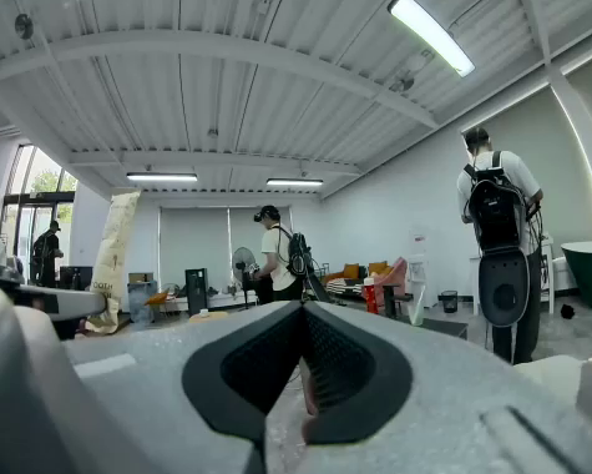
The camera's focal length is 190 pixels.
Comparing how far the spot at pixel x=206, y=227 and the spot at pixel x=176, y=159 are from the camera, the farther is the spot at pixel x=206, y=227.
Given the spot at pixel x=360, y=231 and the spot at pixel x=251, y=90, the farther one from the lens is the spot at pixel x=360, y=231.
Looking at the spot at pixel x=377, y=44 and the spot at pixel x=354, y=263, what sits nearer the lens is the spot at pixel x=377, y=44.
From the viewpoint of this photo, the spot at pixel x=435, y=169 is 2.58 m away.
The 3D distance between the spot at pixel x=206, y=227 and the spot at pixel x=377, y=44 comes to 4.68 m.
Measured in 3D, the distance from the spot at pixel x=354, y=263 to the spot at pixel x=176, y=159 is 4.33 m.
